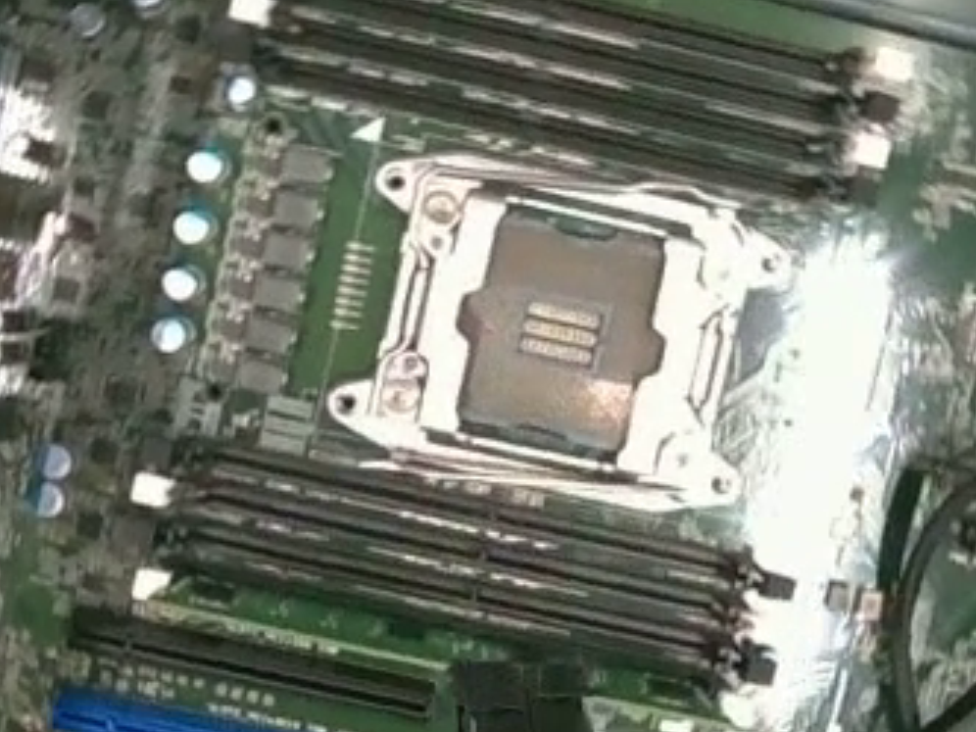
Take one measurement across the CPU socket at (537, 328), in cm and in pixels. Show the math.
True size ≈ 8.4 cm
Endpoints: (391, 305), (730, 360)
Size in pixels = √((730 − 391)² + (360 − 305)²) = 343 px
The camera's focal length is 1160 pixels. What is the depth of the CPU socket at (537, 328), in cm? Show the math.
Depth = focal length × true size ÷ size in pixels = 1160 × 8.4 ÷ 343 = 28.4 cm
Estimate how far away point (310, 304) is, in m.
0.286
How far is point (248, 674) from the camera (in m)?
0.280
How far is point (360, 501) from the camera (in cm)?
28.7
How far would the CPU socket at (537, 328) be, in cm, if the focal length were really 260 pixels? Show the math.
Depth = focal length × true size ÷ size in pixels = 260 × 8.4 ÷ 343 = 6.4 cm
